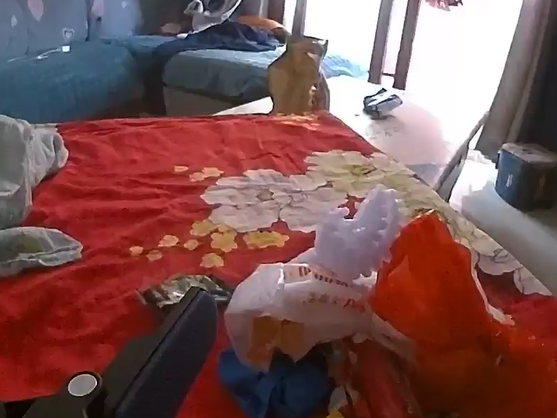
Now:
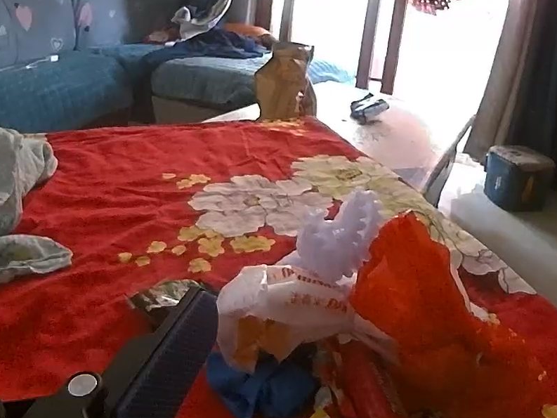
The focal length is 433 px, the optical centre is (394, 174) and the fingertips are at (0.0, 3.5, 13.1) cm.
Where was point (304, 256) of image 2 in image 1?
[322, 254]
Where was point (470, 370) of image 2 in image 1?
[488, 372]
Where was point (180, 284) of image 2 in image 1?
[193, 279]
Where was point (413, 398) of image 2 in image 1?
[430, 400]
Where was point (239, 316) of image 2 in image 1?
[254, 315]
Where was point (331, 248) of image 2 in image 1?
[352, 247]
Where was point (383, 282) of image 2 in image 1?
[404, 282]
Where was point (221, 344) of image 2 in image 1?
[235, 343]
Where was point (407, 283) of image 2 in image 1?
[427, 283]
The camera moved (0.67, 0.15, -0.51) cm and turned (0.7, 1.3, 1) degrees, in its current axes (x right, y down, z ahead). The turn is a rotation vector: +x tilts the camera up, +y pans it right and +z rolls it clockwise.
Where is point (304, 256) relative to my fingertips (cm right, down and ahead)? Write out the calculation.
Same point in image 1: (322, 254)
Lens distortion: small
Without the rotation = (322, 254) rotated by (-0.7, -1.3, -1) degrees = (313, 261)
Parallax in x = 313 - 304 = 9 px, too small to triangulate
Depth by eye ≈ 23.3 cm
Right of the camera ≈ -5.0 cm
Down from the camera ≈ 4.5 cm
From the fingertips = (right, down, depth) - fingertips = (-5.0, 4.5, 23.3) - (0.0, 3.5, 13.1) = (-5.0, 1.0, 10.2) cm
Between the fingers? no
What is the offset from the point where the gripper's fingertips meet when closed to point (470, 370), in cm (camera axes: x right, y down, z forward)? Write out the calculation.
Same point in image 1: (488, 372)
Lens distortion: too large to triangulate
Depth by eye ≈ 22.0 cm
Right of the camera ≈ 4.2 cm
Down from the camera ≈ 10.9 cm
From the fingertips = (right, down, depth) - fingertips = (4.2, 10.9, 22.0) - (0.0, 3.5, 13.1) = (4.2, 7.4, 8.9) cm
Between the fingers? no
